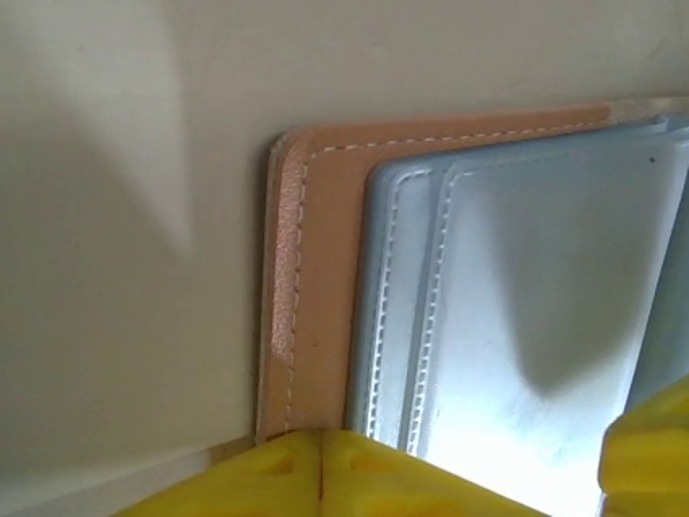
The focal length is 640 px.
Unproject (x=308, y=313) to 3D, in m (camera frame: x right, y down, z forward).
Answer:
(-0.005, 0.007, 0.083)

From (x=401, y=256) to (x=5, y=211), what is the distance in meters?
0.046

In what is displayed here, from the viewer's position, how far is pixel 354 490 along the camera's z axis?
7.4 cm

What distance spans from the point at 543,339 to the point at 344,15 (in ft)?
0.222

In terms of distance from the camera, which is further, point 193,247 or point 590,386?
point 590,386

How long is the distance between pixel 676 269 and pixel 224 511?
105mm

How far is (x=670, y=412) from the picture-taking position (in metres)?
0.108

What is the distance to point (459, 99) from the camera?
0.088 m

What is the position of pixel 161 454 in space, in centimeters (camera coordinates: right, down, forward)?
(-2.4, 2.6, 8.3)

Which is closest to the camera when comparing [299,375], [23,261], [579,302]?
[23,261]

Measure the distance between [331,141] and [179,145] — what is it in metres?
0.018

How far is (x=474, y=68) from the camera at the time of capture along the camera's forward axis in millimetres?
88

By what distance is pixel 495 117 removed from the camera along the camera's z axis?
89 millimetres

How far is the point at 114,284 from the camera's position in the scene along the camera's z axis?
0.070 metres

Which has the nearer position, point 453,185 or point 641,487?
point 453,185

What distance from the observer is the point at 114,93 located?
6.2cm

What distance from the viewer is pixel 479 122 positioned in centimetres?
8.7

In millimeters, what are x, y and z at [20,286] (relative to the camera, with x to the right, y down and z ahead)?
(-34, 3, 64)

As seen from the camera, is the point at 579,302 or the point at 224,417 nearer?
the point at 224,417

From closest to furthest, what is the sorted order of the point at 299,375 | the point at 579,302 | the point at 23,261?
the point at 23,261 < the point at 299,375 < the point at 579,302

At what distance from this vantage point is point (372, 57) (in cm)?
7.8

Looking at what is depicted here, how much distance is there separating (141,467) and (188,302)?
24 millimetres

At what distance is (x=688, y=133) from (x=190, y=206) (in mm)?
92
